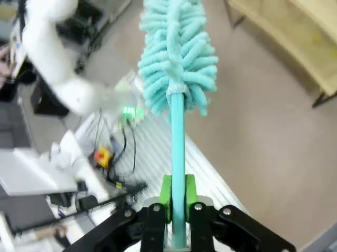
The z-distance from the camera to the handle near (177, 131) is 12.8 cm.
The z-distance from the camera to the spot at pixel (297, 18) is 36.4 cm.
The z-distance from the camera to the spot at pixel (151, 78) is 14.1 cm.
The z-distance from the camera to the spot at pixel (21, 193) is 55.2 cm.
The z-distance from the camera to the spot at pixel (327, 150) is 46.2 cm.
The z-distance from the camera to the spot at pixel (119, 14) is 195.8 cm.
